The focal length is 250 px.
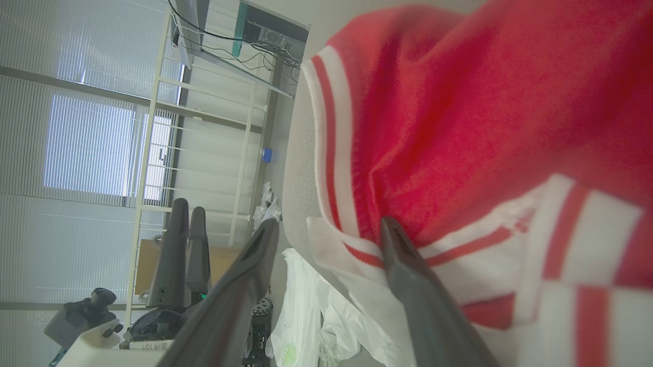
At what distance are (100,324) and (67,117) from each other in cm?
203.1

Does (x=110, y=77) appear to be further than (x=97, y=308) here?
Yes

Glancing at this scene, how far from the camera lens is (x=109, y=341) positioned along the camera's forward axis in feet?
0.48

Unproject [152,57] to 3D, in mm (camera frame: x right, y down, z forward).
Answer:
(-1111, -808, 1563)

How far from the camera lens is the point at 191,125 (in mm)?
1697

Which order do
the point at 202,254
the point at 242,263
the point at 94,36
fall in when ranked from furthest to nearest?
the point at 94,36, the point at 202,254, the point at 242,263

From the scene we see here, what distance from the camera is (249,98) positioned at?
1746mm

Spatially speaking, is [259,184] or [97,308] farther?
[259,184]

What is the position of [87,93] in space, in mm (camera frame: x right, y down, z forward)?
(-1496, -564, 1500)

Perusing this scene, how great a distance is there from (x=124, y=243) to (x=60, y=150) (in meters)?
0.71

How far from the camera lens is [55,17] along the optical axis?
4.491 feet

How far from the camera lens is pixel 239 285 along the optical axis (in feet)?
0.23

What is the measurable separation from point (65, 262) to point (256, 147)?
1.50m

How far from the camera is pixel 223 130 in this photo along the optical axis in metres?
1.76

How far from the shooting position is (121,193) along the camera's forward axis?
5.415 ft

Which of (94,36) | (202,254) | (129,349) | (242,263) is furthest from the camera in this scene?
(94,36)

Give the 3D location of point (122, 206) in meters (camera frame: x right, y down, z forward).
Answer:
(-1.383, 0.159, 1.663)

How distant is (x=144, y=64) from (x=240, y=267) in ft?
6.66

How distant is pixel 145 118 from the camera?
1612mm

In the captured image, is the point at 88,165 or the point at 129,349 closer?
the point at 129,349

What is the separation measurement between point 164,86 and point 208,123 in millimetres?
352

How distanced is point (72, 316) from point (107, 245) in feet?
6.64

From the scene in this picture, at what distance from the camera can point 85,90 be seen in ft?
4.90
